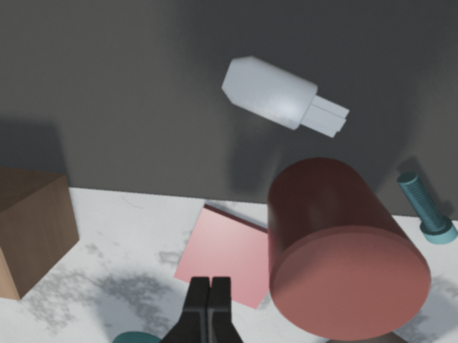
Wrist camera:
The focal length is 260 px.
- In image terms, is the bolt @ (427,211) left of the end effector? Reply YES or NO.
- NO
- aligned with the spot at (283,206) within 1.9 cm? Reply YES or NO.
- NO
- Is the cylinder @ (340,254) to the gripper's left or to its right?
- For the cylinder @ (340,254), it's right.
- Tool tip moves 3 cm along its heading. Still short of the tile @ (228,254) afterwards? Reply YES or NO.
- YES
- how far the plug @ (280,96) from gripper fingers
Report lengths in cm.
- That's about 8.0 cm.
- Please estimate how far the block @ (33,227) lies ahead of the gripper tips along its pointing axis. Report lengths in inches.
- Around 0.9 in to go.
